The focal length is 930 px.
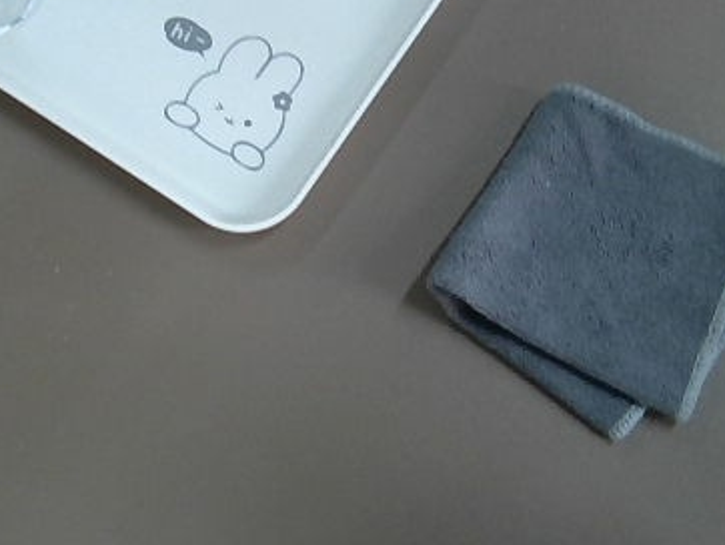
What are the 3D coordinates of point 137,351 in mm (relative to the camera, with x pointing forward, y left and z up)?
(435, 108, -38)

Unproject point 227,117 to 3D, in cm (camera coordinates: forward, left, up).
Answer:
(46.4, 6.8, 7.8)

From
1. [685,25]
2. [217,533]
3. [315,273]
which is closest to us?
[217,533]

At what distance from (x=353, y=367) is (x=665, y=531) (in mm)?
152

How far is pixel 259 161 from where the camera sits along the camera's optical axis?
0.458 metres

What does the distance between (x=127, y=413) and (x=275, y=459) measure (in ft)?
0.241

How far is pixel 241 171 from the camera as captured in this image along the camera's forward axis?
456 mm

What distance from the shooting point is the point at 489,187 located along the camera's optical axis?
441 millimetres

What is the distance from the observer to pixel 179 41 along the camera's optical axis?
1.564 feet

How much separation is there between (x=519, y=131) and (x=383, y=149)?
0.218 feet

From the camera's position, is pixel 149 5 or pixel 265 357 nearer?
pixel 265 357

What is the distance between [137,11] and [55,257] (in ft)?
0.456

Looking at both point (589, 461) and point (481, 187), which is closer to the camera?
point (589, 461)

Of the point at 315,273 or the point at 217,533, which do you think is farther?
the point at 315,273

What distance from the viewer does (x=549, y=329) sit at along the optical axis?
0.424 m

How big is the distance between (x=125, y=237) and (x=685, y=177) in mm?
268

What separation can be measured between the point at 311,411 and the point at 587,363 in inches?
4.94

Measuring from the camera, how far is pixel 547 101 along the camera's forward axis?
0.457 meters

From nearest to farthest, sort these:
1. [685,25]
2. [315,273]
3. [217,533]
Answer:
[217,533] → [315,273] → [685,25]

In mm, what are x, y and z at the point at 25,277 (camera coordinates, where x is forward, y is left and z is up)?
(445, 167, -2)

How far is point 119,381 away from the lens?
0.431 metres

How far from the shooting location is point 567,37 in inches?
18.70

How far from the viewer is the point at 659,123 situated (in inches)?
18.20
